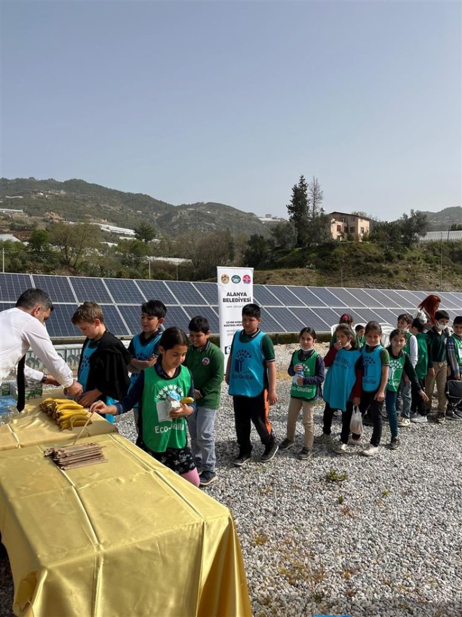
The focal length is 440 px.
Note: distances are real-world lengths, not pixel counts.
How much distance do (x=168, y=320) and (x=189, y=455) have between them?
10.5m

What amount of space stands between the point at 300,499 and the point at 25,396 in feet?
10.8

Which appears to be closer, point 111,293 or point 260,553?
point 260,553

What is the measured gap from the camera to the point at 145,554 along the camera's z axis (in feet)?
7.02

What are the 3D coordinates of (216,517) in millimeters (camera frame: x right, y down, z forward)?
(-76, 1125, 2391)

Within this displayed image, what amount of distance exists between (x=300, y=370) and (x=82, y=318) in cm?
322

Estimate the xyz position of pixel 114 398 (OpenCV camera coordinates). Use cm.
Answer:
(-110, 85, 419)

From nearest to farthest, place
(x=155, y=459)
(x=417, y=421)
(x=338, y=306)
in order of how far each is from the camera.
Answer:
(x=155, y=459)
(x=417, y=421)
(x=338, y=306)

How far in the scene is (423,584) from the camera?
145 inches

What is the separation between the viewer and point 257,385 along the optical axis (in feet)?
18.5

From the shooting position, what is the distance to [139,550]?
83.5 inches

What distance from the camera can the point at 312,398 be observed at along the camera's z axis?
616 cm

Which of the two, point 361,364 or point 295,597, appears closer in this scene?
point 295,597

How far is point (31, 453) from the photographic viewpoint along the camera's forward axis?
10.5 ft

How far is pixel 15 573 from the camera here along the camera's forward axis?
6.87 ft

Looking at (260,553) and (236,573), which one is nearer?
(236,573)

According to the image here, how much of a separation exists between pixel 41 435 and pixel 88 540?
67.2 inches

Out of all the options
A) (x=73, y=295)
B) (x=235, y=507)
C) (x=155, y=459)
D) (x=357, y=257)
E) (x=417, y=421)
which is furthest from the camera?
(x=357, y=257)

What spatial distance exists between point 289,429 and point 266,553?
8.59ft

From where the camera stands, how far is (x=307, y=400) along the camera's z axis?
20.3 feet

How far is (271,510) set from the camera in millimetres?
4793

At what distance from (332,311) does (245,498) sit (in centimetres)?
1428

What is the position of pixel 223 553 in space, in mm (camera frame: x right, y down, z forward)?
(-39, 1331, 2414)
